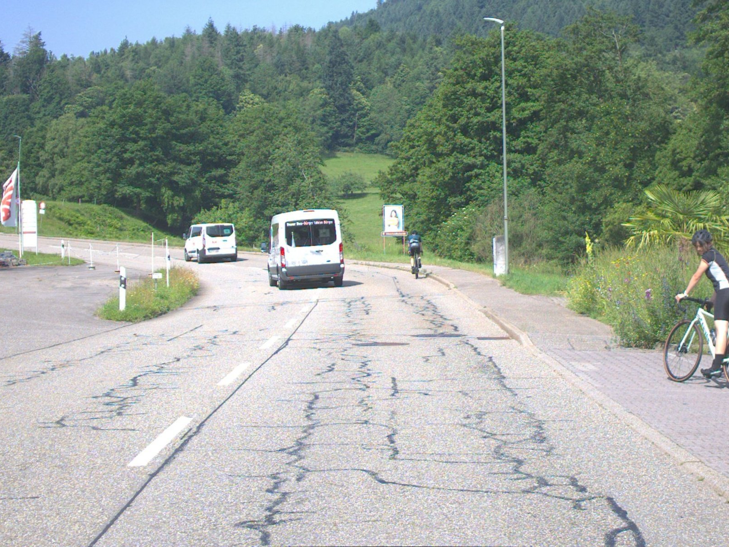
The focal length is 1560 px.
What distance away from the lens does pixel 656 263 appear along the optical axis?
23.8 meters

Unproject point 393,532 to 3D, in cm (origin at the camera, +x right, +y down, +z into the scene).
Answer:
(15, 133, 810)

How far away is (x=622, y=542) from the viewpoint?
313 inches

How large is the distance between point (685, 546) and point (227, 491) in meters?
2.94

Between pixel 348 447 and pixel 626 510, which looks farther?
pixel 348 447

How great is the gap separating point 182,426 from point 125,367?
21.4 feet

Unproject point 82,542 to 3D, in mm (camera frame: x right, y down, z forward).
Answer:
(-1410, 1335, 7838)

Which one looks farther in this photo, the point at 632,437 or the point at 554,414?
the point at 554,414

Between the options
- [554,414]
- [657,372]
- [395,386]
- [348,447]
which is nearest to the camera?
[348,447]

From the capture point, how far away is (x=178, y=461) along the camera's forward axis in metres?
10.8

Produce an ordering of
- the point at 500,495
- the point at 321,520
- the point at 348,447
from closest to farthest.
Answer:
the point at 321,520
the point at 500,495
the point at 348,447

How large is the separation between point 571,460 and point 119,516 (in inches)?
139

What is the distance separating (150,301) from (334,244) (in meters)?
13.2

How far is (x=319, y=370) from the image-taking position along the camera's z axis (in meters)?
17.4

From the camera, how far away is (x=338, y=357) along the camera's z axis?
63.5 ft

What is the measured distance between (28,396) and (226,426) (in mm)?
3732

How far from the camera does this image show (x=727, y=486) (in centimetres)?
943

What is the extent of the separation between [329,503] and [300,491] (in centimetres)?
36

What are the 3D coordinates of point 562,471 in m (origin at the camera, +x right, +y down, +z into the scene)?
(1.31, 1.30, 10.35)

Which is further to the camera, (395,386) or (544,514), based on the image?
(395,386)

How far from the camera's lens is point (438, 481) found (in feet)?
32.3

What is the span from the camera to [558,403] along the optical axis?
14.3m

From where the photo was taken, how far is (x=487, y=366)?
18.2 m
